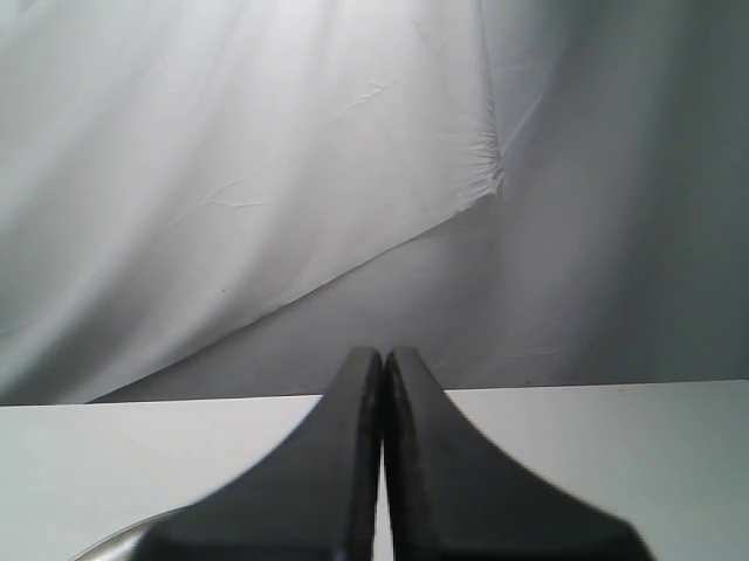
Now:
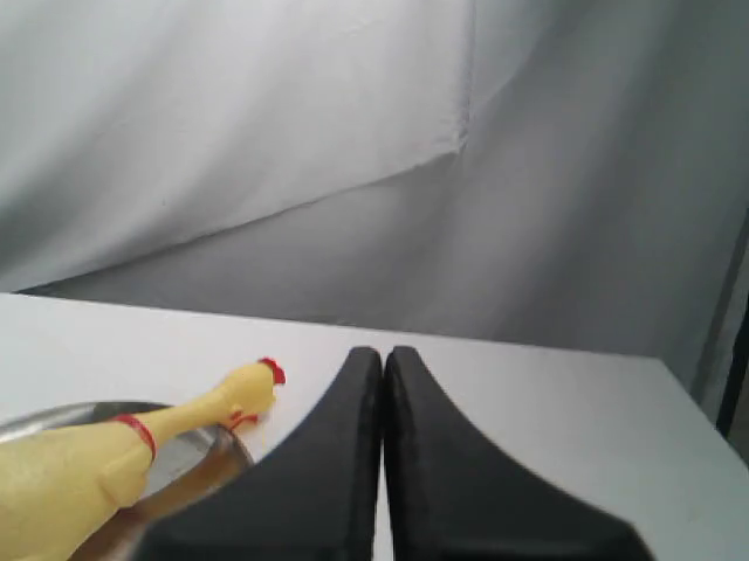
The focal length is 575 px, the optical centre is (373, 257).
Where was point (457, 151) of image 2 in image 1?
[494, 191]
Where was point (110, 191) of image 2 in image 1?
[172, 288]
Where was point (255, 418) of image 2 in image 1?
hidden
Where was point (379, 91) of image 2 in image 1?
[408, 148]
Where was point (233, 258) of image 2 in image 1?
[295, 333]
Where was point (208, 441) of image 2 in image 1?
hidden
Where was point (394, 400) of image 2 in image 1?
on the gripper
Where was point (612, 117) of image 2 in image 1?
[648, 128]
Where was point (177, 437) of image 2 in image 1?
hidden
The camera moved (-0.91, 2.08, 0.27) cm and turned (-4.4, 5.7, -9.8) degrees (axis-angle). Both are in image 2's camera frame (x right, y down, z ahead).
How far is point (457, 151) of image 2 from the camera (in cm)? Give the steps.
Same point in image 1: (494, 191)
Lens distortion: small
With the camera's turn undone = (494, 191) rotated by (4.4, -5.7, 9.8) degrees = (450, 164)
Shift in y = 164 − 151 = 13 px
Pixels from centre = 164 − 257 = -93 px
Depth = (focal length × move down − pixels from centre × move ahead) / shift = (575 × 2.08 − (-93) × 0.27) / 13 = (1196 − (-25.11)) / 13 = 1221.11 / 13 = 93.9 cm
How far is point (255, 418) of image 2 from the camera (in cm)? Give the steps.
Same point in image 1: hidden, so can't triangulate
Depth ≈ 54.2 cm
